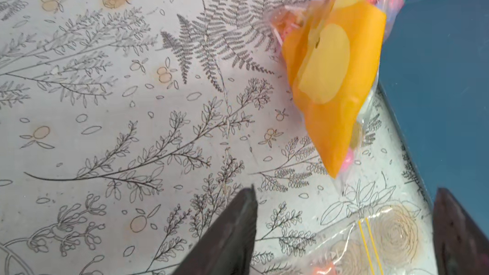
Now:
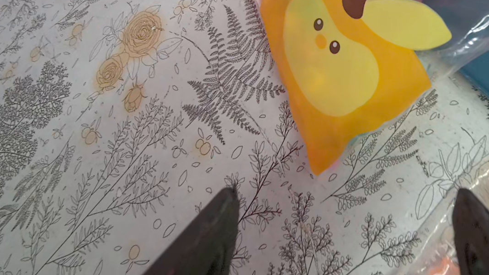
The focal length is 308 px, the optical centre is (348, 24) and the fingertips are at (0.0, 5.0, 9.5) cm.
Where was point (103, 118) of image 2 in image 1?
out of view
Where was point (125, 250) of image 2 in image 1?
[32, 126]
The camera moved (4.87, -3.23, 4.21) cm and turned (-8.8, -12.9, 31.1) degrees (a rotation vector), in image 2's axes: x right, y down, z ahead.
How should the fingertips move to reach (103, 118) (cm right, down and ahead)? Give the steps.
Same point in image 1: out of view, so can't triangulate
Depth by eye ~ 25.9 cm
Right of the camera ~ -20.6 cm
Down from the camera ~ 7.4 cm
Offset = (right, down, depth) - fingertips = (-20.6, 7.4, 25.9) - (0.0, 5.0, 9.5) = (-20.6, 2.4, 16.4) cm
Between the fingers? no
